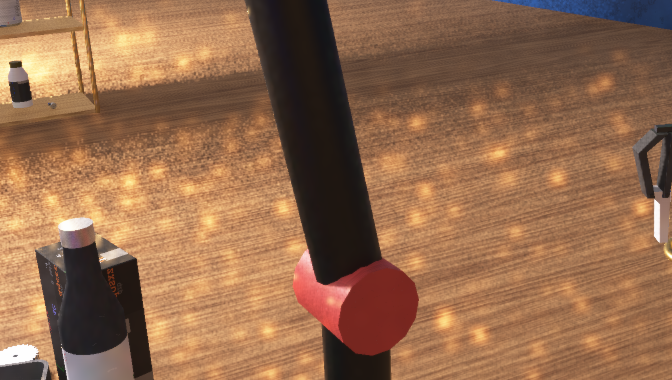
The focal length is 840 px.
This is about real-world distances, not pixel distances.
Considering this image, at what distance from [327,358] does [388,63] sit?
1851mm

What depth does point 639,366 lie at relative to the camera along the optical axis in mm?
905

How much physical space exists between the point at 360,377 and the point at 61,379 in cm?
41.1

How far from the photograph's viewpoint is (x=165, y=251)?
1255 mm

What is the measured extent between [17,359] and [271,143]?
0.88 meters

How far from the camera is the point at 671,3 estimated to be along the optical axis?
106.64 inches

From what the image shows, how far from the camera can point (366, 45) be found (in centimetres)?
273.2

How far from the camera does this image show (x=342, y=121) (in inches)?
23.24

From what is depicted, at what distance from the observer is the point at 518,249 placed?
1.20 m

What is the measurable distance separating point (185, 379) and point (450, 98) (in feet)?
4.15

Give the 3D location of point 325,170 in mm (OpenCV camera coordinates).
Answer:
(-7, -14, 595)

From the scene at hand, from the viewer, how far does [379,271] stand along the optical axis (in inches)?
24.67

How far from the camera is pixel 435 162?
62.27 inches

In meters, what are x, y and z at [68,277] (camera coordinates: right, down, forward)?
(-0.240, 0.079, 0.755)

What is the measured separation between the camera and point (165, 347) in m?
0.99

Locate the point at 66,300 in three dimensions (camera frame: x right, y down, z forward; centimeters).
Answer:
(-24.3, 10.0, 75.9)
